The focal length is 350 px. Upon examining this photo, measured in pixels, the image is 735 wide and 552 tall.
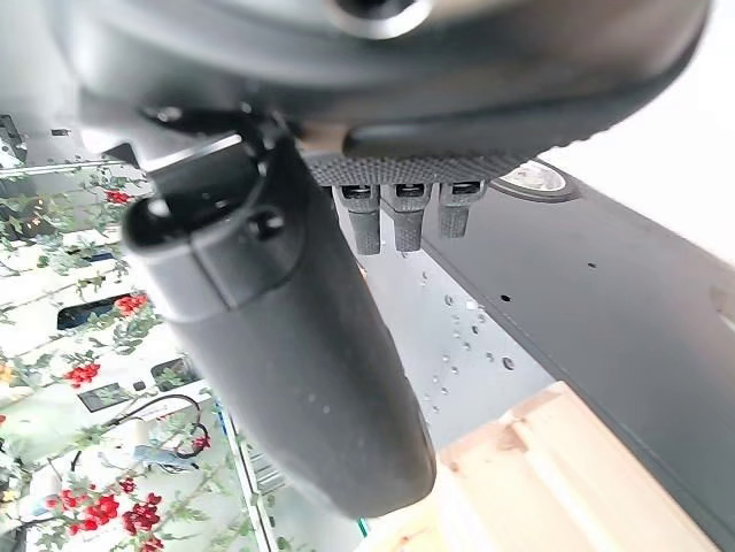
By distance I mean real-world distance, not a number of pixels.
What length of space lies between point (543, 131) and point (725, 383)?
0.42m

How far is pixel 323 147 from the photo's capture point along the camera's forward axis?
6.4cm

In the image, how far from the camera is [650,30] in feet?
0.15

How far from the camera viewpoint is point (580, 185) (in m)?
0.60

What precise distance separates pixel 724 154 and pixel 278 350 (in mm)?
641

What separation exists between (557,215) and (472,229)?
5.90 inches

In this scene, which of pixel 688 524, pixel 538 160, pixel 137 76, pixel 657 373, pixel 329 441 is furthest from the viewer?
pixel 538 160

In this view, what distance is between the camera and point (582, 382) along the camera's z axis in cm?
31.4

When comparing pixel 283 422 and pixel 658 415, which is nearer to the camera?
pixel 283 422

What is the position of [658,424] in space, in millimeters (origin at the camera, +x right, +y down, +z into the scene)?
(244, 114, 289)

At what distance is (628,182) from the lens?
551 mm

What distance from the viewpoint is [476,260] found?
0.43 meters

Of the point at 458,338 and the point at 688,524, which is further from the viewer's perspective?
the point at 458,338

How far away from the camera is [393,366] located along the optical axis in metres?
0.08

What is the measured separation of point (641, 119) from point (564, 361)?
1.411 feet

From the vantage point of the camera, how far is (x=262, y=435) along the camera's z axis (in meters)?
0.07

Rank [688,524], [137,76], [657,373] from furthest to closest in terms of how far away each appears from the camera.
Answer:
[657,373] > [688,524] > [137,76]

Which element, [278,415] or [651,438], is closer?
[278,415]

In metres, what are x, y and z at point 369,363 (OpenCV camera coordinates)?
(0.001, 0.016, 0.073)

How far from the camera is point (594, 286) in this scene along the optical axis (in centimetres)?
40.9

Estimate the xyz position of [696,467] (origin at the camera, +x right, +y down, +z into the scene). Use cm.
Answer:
(25.6, 13.8, 26.6)

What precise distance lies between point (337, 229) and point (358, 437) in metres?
0.04

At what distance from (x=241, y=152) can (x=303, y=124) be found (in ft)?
0.04
